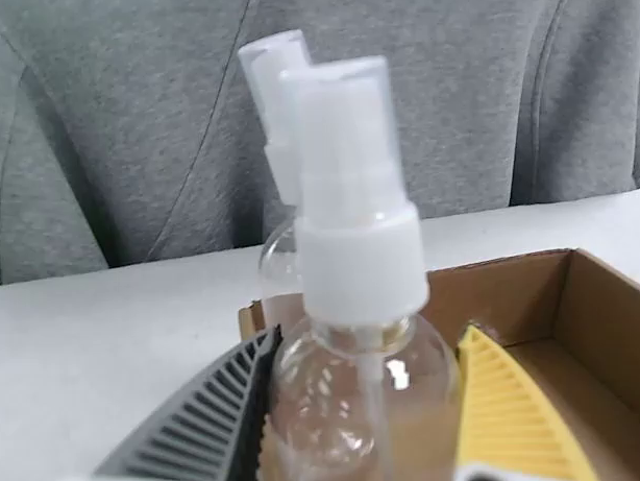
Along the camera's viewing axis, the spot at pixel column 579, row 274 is 10in out.
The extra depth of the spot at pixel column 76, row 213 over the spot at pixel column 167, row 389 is 5in.
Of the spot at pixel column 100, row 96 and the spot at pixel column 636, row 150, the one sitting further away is the spot at pixel column 636, row 150.
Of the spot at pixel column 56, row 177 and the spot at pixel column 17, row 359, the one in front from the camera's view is the spot at pixel column 17, row 359.
